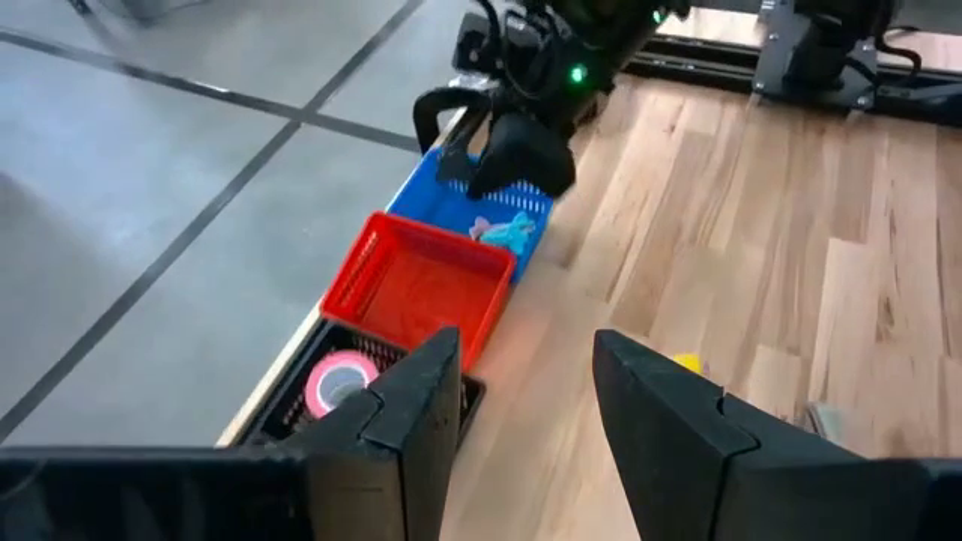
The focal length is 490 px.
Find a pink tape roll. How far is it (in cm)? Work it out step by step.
Pixel: (346, 370)
Edges: (306, 399), (367, 356)
Span in the image = √((367 - 306)² + (399 - 356)²) = 75 px
Physical span ≈ 5.9 cm
Distance = focal length · physical span / span in the image = 490 · 5.9 / 75 = 38.5 cm
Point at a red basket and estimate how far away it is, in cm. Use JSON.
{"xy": [423, 280], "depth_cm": 49.5}
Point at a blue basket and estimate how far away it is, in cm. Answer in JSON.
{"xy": [432, 202], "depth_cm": 54.7}
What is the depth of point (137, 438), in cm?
138.8
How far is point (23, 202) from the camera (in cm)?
205.0
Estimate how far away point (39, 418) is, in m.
1.464
